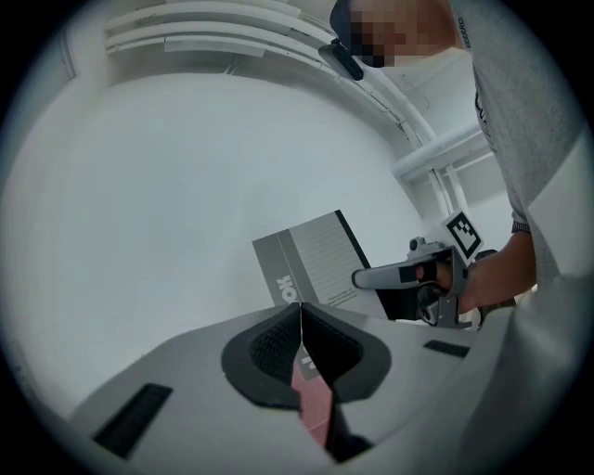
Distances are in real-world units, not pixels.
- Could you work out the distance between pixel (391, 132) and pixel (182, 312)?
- around 250.9 centimeters
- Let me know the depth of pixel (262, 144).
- around 63.2 centimeters
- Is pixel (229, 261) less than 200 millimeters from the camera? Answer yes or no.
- no
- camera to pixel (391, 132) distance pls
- around 141.0 centimeters
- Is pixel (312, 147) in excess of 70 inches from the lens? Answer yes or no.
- no
